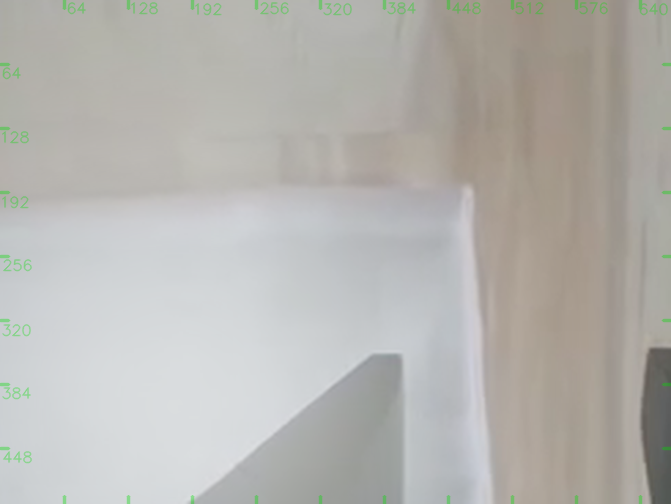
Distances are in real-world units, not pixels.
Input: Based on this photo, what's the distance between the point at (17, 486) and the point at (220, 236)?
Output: roughly 2.3 inches
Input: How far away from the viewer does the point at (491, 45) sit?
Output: The depth is 6.0 inches.
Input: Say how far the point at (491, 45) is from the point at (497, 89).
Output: Approximately 0.3 inches.
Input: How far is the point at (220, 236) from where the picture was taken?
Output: Roughly 6.3 inches.
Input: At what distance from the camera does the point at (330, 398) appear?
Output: I'd say 3.6 inches.
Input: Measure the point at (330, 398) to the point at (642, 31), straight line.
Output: Roughly 3.8 inches.
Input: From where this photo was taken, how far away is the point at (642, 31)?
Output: I'd estimate 5.9 inches.
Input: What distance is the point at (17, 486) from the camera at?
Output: Somewhere near 6.6 inches.
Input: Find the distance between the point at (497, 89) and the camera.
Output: It's roughly 6.0 inches from the lens.
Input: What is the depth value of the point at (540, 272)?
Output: 6.1 inches or so.
